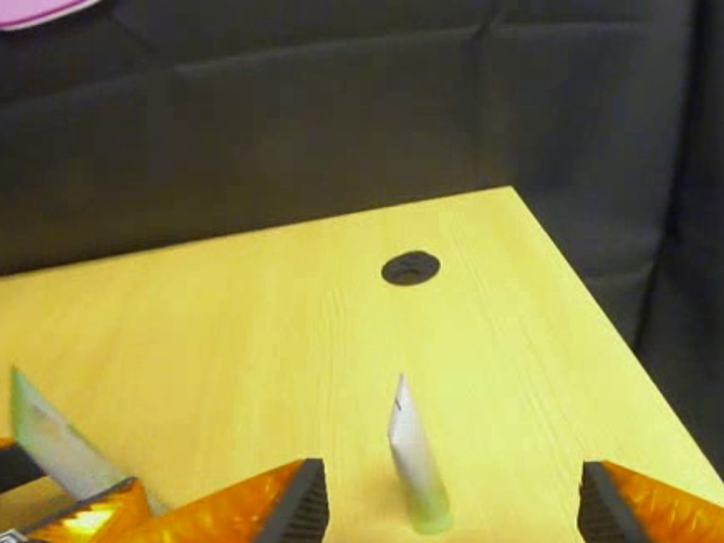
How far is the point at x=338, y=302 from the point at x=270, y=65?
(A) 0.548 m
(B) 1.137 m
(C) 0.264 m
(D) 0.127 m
(C) 0.264 m

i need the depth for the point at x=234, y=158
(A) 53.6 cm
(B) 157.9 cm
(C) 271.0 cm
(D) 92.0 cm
(A) 53.6 cm

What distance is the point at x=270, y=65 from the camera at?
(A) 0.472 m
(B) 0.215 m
(A) 0.472 m

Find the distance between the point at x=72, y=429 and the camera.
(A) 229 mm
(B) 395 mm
(A) 229 mm

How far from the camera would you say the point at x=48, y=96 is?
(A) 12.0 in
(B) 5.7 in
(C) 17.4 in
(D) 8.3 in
(C) 17.4 in

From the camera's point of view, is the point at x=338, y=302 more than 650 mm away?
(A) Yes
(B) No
(B) No

